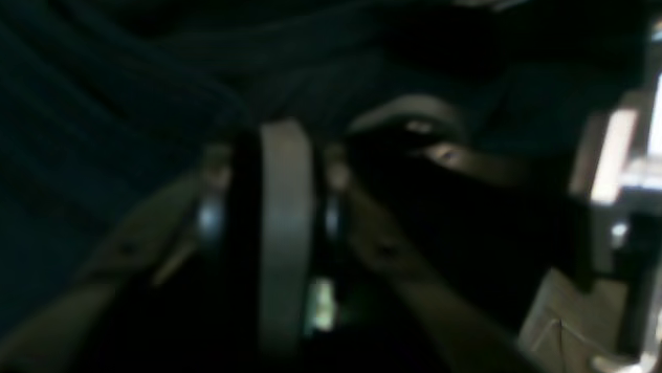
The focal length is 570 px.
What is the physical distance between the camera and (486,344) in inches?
2.80

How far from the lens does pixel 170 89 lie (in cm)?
16.8

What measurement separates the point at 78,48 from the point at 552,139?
7.02 inches

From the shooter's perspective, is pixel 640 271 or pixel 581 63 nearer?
pixel 640 271

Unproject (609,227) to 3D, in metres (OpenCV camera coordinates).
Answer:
(0.069, 0.011, 0.152)

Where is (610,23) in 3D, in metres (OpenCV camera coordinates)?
(0.094, -0.056, 0.209)

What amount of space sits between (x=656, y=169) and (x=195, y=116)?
122 mm

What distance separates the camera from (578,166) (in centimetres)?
15.3

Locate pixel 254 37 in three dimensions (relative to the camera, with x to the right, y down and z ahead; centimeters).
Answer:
(-2.8, -5.4, 20.4)

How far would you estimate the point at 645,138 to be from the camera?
14.7cm

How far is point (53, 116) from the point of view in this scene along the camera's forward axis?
15.7 centimetres

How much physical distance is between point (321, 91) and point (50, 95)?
0.095 metres

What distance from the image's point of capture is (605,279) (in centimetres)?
16.8

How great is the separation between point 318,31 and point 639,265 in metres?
0.131

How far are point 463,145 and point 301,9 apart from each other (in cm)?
8.2

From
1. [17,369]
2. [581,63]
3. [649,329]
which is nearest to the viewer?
[17,369]

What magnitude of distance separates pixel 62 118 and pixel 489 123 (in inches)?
6.22

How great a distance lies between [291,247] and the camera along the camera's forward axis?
0.330ft

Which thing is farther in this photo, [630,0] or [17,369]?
[630,0]

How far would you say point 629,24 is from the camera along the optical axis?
20.8 centimetres

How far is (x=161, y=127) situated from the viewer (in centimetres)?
16.8

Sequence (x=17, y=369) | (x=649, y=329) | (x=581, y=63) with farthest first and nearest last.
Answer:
(x=581, y=63) > (x=649, y=329) > (x=17, y=369)

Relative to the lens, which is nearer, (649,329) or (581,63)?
(649,329)
